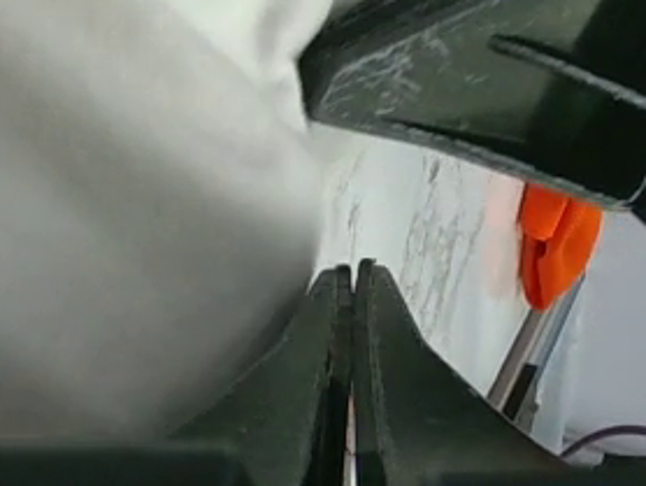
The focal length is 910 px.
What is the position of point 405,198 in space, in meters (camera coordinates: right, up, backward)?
(0.032, 0.017, -0.354)

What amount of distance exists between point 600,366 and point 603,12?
819 millimetres

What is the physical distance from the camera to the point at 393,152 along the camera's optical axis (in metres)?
0.33

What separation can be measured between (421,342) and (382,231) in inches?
9.21

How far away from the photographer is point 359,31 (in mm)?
155

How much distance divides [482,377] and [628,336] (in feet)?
1.28

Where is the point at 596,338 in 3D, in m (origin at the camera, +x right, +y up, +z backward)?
(0.278, -0.096, -0.925)

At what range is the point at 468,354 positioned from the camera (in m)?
0.51

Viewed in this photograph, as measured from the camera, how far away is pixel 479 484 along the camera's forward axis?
0.03m

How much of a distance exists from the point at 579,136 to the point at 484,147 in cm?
2.8

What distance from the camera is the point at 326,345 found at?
10.6cm

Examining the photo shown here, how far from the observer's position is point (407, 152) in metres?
0.34

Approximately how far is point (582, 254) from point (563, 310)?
0.18 metres

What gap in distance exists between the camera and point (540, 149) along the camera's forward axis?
7.42 inches

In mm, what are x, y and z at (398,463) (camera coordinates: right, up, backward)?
(6, -17, -73)

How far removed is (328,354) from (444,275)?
0.34m

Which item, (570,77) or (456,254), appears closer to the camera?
(570,77)

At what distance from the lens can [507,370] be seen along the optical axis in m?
0.64

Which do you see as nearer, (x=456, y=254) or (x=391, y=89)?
(x=391, y=89)

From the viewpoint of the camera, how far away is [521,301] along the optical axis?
2.062ft
